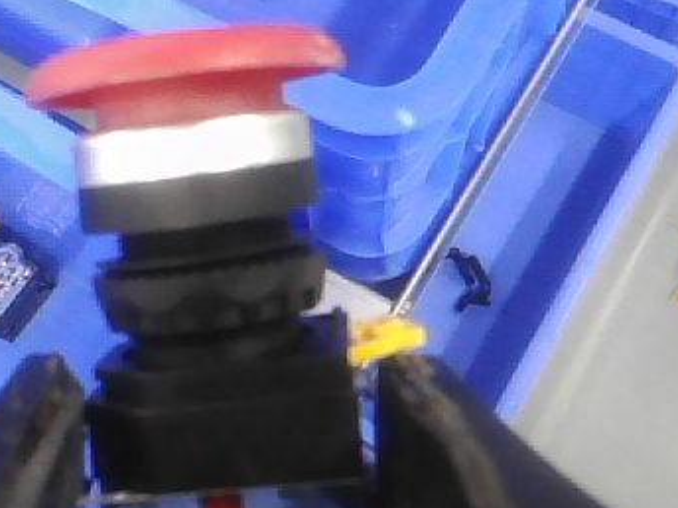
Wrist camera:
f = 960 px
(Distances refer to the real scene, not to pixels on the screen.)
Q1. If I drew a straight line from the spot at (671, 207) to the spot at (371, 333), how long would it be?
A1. approximately 1246 millimetres

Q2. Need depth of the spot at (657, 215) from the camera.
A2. approximately 1297 millimetres

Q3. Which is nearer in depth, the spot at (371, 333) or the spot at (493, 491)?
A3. the spot at (493, 491)

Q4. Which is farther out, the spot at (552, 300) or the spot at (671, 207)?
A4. the spot at (671, 207)

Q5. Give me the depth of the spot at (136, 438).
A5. approximately 104 millimetres

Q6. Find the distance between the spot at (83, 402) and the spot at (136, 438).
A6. approximately 12 millimetres

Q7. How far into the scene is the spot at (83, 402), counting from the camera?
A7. approximately 112 millimetres

